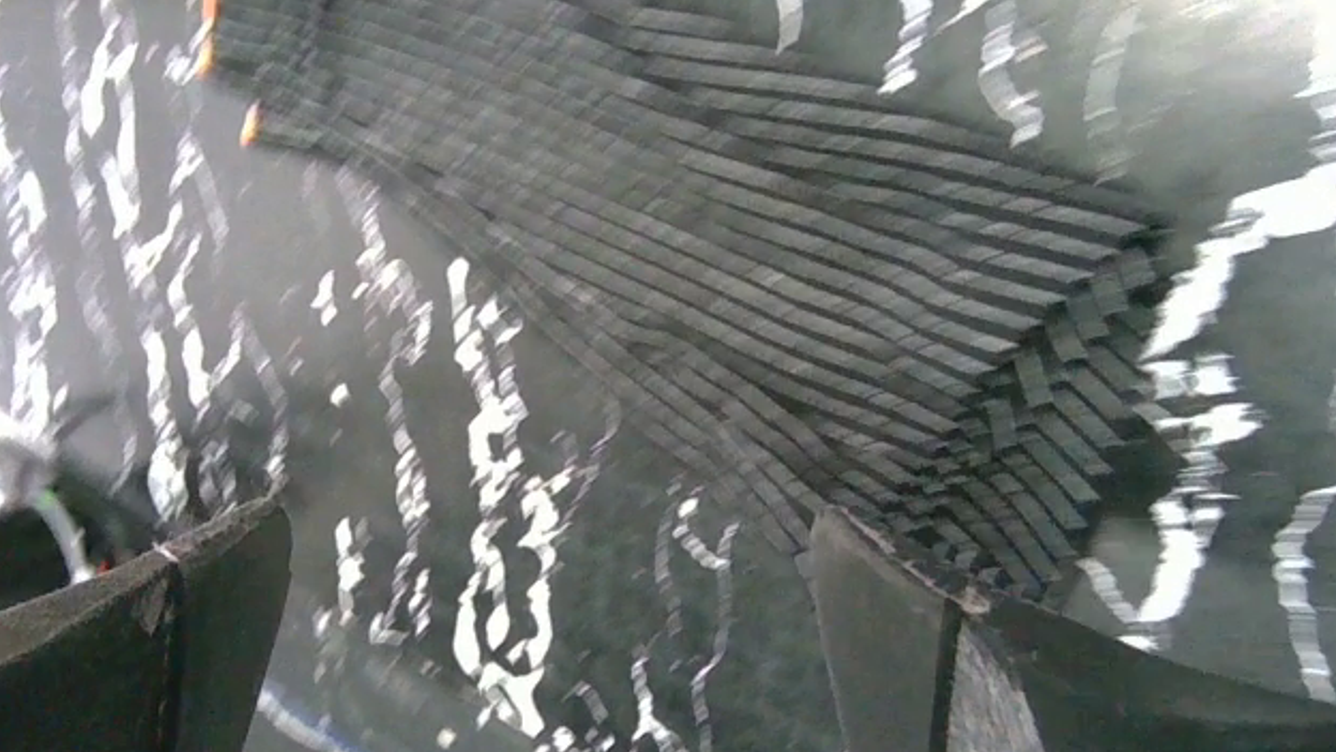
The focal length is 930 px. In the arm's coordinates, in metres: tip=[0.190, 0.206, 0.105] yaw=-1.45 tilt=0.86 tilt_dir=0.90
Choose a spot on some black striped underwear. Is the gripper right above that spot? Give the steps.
Black striped underwear: at (836, 286)
Spot straight below the gripper: (805, 395)
Offset right in the image ≈ 0.005 m
Offset up in the image ≈ 0.027 m
Image right, in the arm's axes = (cos(yaw), sin(yaw)) = (cos(-1.45), sin(-1.45)) = (0.121, -0.993)
Image up, in the arm's axes = (-sin(yaw), cos(yaw)) = (0.993, 0.121)
Move = offset right × image right + offset up × image up = 0.005 × (0.121, -0.993) + 0.027 × (0.993, 0.121) = (0.027, -0.002) m
Goal = tip + move = (0.190, 0.206) + (0.027, -0.002) = (0.217, 0.204) m
Distance to move = √(0.027² + (-0.002)²) = 0.027 m
Lined up (within 0.02 m)? 0.027 ≥ 0.02, so no
